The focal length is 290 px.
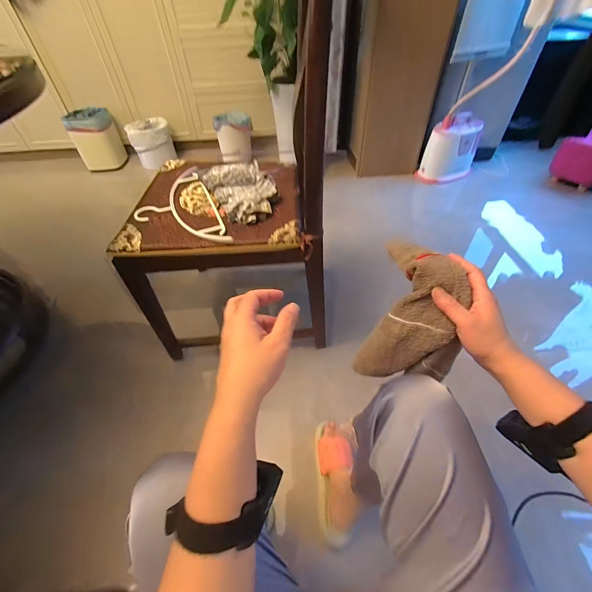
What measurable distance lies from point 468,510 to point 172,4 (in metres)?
2.405

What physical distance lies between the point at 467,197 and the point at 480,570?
88.24 inches

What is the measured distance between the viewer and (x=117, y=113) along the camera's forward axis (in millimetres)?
1959

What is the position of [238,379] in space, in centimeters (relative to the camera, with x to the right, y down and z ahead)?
(-5.2, 7.7, 26.9)

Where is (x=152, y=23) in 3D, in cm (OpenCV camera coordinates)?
(-81.4, -154.6, 166.8)

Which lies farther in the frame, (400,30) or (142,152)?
(142,152)

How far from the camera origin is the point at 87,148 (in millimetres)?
1871

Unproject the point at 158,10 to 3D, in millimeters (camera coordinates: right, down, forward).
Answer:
(-767, -1584, 1636)

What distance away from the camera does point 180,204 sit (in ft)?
2.551

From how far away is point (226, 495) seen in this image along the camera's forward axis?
250 mm

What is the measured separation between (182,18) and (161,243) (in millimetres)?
1749

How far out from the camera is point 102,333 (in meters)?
1.214

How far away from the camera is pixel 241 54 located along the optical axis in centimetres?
179.4

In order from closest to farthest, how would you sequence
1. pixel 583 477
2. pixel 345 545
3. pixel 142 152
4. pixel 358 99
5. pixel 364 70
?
pixel 583 477, pixel 345 545, pixel 364 70, pixel 358 99, pixel 142 152

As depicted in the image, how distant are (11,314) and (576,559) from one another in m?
1.695

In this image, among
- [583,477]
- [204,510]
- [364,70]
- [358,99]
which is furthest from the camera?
[358,99]

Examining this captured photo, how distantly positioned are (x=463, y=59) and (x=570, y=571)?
1.941m

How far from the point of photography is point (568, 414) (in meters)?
0.306

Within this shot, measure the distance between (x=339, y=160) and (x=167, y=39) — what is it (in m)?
1.241

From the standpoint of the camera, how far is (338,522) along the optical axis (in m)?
0.652

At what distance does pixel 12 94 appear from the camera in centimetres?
62.0

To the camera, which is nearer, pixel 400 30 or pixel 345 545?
pixel 345 545

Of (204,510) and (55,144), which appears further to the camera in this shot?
(55,144)
